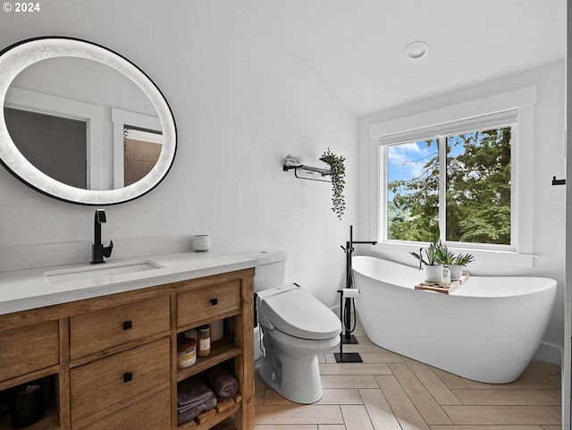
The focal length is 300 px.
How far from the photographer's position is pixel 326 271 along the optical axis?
2.95 metres

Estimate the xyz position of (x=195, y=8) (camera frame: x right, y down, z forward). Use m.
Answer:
(-0.58, -1.32, 1.91)

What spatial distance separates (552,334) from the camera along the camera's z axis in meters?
2.26

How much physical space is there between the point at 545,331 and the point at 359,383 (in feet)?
4.57

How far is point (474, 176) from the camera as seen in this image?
8.96ft

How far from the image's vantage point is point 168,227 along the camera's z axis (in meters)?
1.78

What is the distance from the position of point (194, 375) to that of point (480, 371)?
182 cm

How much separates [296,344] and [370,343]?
1.10m

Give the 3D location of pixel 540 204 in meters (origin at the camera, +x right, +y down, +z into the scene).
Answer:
(1.94, -0.08, 2.28)

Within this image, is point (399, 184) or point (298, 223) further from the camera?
point (399, 184)

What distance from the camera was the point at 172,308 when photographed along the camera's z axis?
1267 mm

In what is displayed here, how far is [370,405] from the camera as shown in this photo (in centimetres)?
176

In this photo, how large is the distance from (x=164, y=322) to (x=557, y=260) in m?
2.69

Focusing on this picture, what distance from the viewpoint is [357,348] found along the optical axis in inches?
96.7

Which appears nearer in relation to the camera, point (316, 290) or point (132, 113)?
point (132, 113)

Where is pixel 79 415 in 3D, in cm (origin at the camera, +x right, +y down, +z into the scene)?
(-71, 68, 102)

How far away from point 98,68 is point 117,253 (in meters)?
0.94

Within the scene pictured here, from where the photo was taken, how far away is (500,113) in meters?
2.49

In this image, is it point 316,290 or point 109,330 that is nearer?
point 109,330

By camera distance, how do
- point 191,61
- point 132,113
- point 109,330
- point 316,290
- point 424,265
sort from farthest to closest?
1. point 316,290
2. point 424,265
3. point 191,61
4. point 132,113
5. point 109,330

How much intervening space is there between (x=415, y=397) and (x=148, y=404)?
152 cm

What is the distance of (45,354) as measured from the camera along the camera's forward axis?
955mm

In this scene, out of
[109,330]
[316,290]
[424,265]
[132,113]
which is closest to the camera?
[109,330]
